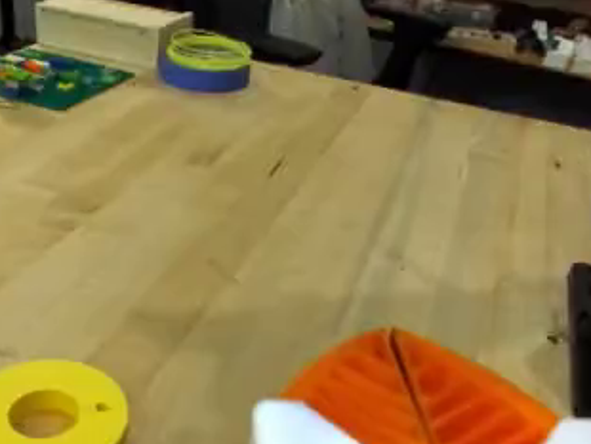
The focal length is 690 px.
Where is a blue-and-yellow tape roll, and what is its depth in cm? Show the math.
Pixel: (206, 60)
Opposite edges: (159, 60), (250, 60)
Span in the image = 250 - 159 = 91 px
Actual span: about 11.4 cm
Distance = focal length * actual span / span in the image = 690 * 11.4 / 91 = 86.4 cm
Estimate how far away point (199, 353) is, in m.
0.44
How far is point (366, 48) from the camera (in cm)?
166.3
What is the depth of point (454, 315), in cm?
50.8
